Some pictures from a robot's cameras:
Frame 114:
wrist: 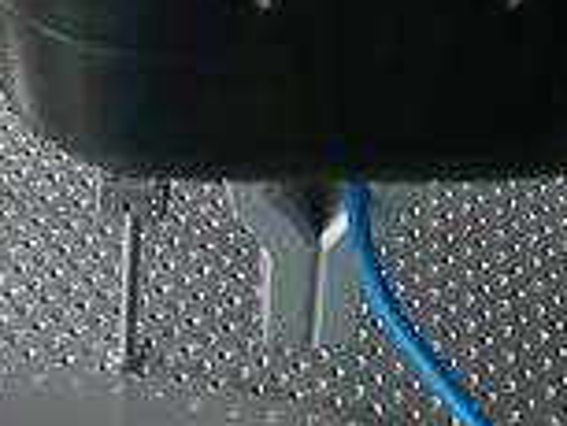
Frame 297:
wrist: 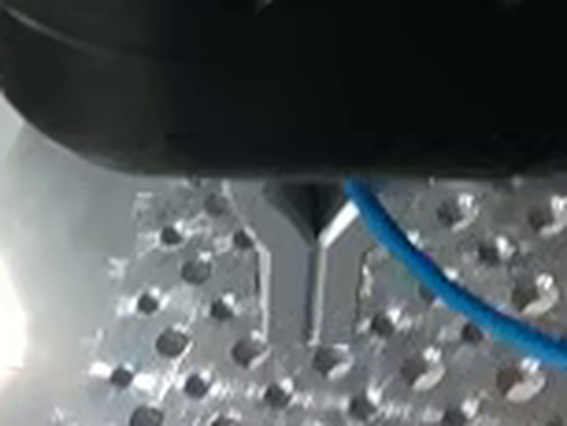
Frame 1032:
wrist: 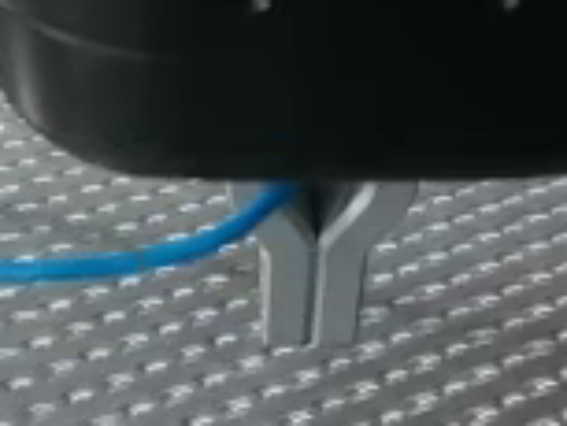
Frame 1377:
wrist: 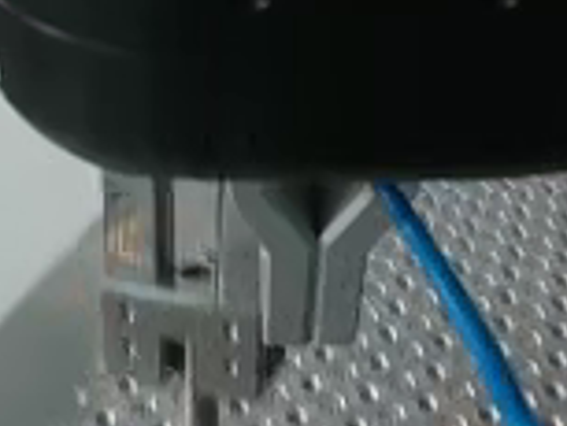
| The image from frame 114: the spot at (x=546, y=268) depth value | 67.6 centimeters. |
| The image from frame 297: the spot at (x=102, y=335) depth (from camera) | 27.1 centimeters. |
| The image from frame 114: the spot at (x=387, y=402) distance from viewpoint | 58.5 centimeters. |
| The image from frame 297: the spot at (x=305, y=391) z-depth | 24.5 centimeters. |
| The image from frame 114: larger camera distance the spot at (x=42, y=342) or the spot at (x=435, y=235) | The spot at (x=435, y=235). |
